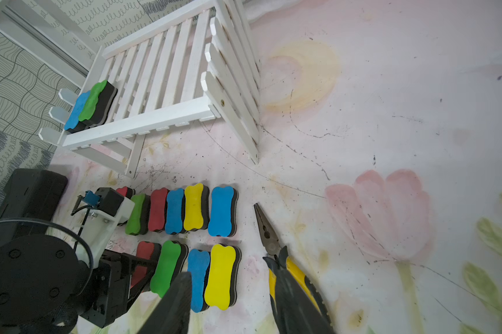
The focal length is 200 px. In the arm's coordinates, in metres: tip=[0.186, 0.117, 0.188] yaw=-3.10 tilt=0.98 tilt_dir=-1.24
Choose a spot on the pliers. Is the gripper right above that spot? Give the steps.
Pliers: at (269, 235)
Spot straight below the gripper: (289, 277)
Offset right in the image: about -0.019 m
Offset up in the image: about 0.047 m
Image right, in the arm's axes = (cos(yaw), sin(yaw)) = (cos(-3.10), sin(-3.10)) = (-0.999, -0.042)
Image up, in the arm's axes = (-sin(yaw), cos(yaw)) = (0.042, -0.999)
Move = offset right * image right + offset up * image up = -0.019 * (-0.999, -0.042) + 0.047 * (0.042, -0.999) = (0.021, -0.046) m
Goal = tip + move = (0.186, 0.117) + (0.021, -0.046) = (0.207, 0.071) m
Length of the move = sqrt(0.021^2 + (-0.046)^2) = 0.051 m
Lined up (within 0.02 m)? 0.051 >= 0.02, so no
